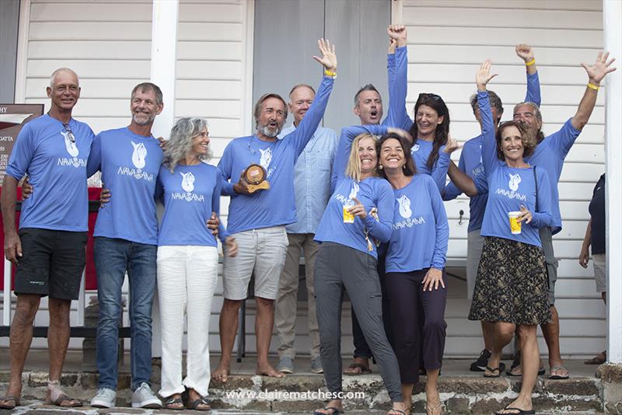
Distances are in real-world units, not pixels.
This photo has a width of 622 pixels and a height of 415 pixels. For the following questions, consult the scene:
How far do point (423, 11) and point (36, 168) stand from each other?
3.91m

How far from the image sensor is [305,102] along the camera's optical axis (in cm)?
617

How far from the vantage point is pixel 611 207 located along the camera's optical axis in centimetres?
592

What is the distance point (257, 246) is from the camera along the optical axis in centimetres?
581

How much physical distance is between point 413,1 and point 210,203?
3.20m

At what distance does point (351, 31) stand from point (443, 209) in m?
2.89

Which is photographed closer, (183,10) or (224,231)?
(224,231)

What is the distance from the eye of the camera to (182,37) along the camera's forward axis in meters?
7.72

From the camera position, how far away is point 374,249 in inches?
211

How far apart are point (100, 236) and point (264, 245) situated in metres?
1.09

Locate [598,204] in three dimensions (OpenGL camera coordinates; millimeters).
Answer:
(2329, 22, -6961)

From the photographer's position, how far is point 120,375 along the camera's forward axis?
5789 mm

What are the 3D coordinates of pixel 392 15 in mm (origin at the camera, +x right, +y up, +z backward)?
(732, 1726, -7734)

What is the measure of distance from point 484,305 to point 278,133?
1.85m

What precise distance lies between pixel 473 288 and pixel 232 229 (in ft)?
5.75

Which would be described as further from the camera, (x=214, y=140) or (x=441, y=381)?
(x=214, y=140)

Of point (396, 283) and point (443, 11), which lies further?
point (443, 11)

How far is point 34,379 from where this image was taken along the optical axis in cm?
575

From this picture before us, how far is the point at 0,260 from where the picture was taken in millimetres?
6504

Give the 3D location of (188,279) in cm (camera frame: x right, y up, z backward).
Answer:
(-78, -46, -548)

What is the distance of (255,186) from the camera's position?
573cm
